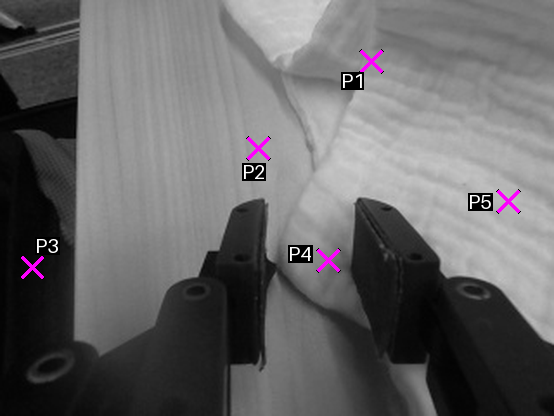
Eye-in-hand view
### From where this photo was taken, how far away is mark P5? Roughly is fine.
12cm

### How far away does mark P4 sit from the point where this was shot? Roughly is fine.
11cm

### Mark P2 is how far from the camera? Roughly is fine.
13cm

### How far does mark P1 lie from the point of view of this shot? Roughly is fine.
13cm

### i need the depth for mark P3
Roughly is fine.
19cm

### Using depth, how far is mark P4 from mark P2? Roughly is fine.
5cm

